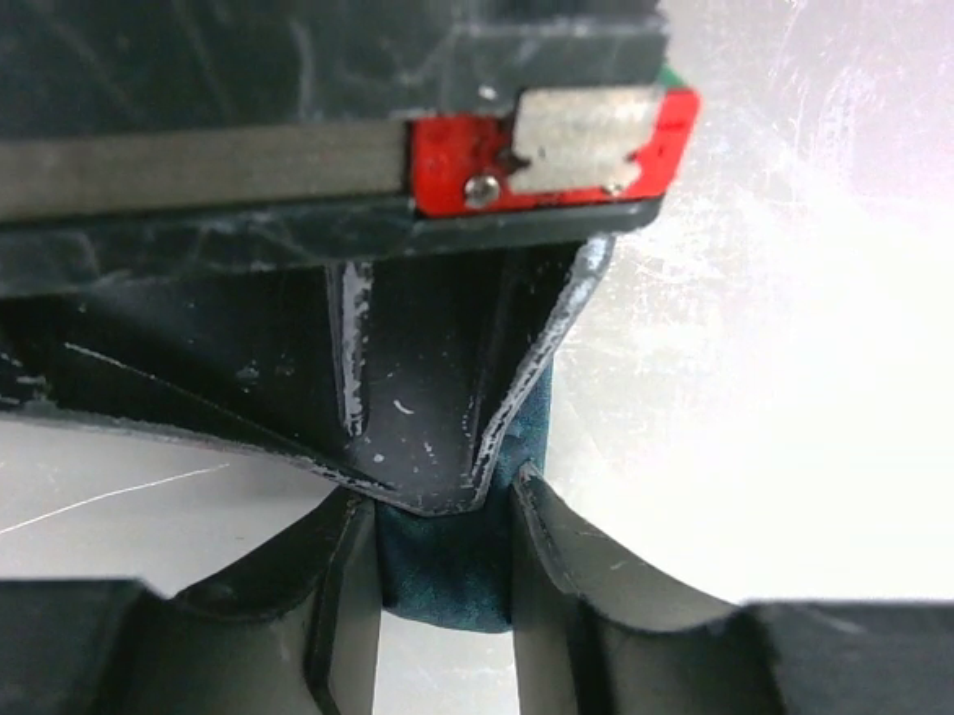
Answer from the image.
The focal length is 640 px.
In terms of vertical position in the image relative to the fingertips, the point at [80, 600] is further down.
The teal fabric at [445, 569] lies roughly 0.02 metres from the fingertips.
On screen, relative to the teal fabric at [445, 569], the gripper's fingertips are higher.
